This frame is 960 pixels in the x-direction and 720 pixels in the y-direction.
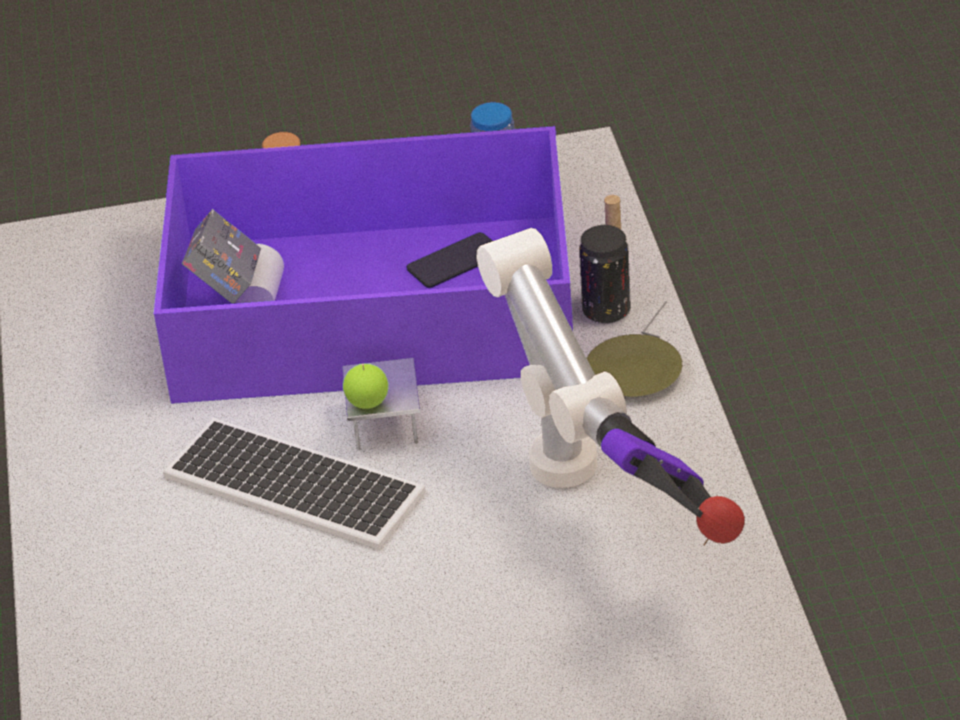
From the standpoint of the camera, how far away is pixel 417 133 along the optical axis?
218.67 inches

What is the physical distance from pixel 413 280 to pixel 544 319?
565 millimetres

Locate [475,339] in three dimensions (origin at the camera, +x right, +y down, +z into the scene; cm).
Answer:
(-0.7, -3.0, 368.5)

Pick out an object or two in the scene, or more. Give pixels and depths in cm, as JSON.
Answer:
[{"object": "phone", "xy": [448, 261], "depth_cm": 394.9}, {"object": "jar", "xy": [604, 274], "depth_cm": 375.3}]

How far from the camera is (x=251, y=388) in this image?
3730mm

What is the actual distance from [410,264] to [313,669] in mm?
857

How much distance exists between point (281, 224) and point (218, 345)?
404 mm

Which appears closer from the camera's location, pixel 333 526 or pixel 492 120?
pixel 333 526

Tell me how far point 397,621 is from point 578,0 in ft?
9.380

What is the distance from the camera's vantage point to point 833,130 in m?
5.454

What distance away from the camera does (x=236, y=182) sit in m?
3.971

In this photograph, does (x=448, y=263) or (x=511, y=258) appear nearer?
(x=511, y=258)

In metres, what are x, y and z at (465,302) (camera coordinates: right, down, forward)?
(-0.021, -0.083, 3.641)

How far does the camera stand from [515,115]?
5582 mm

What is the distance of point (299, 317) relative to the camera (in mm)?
3649

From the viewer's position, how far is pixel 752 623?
331.3 cm

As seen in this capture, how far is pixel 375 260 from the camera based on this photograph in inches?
156.59

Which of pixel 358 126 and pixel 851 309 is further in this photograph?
pixel 358 126
